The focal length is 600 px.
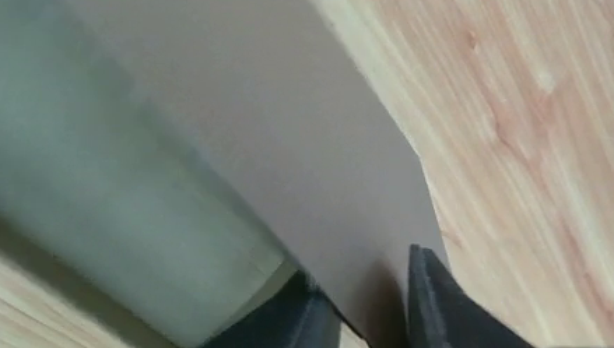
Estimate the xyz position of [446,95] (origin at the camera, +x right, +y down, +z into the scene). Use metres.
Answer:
(0.076, -0.042, 0.319)

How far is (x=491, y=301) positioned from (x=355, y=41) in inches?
7.58

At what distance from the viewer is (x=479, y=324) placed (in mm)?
89

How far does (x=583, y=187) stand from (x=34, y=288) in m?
0.330

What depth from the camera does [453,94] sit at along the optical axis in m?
0.322

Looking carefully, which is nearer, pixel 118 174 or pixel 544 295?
pixel 118 174

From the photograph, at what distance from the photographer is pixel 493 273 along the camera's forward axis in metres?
0.367

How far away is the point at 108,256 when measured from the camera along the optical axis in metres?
0.256

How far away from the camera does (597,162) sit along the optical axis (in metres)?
0.392

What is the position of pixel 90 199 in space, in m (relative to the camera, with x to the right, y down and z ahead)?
(-0.085, 0.010, 0.248)

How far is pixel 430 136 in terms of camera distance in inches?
12.64

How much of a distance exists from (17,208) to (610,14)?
347mm

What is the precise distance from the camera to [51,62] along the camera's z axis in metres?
0.227

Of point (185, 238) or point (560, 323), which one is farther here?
point (560, 323)

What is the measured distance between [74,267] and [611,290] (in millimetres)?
375

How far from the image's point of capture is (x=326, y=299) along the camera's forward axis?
0.108 m
